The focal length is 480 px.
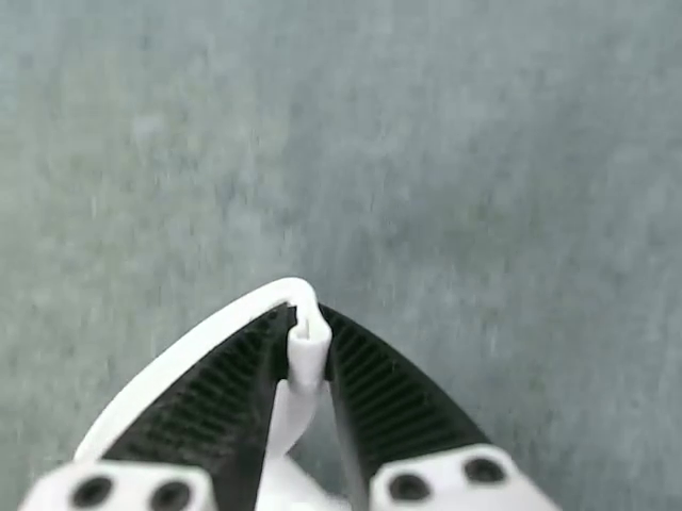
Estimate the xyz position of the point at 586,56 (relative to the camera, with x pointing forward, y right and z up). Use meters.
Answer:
(0.249, 0.129, 0.099)

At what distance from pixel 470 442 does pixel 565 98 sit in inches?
8.59

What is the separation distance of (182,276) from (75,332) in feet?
0.19

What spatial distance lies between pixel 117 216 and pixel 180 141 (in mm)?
49

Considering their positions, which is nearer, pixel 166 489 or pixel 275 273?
pixel 166 489

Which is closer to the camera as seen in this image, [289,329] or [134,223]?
[289,329]

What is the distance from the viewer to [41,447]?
9.02 inches

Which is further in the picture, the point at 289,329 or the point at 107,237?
the point at 107,237

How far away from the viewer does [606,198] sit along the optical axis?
0.24 meters

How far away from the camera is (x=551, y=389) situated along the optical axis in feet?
0.76

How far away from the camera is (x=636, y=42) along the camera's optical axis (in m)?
0.25

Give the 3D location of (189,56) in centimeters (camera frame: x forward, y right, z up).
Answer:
(25.1, -7.5, 9.9)

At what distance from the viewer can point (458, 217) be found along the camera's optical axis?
24.1 centimetres

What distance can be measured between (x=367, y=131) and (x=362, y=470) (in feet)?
0.63

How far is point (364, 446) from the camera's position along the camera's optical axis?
0.09 metres

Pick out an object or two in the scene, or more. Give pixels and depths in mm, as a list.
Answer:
- white shirt [304,363]: 119 mm

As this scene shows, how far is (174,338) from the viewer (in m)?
0.23

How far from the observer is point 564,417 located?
23.1 cm
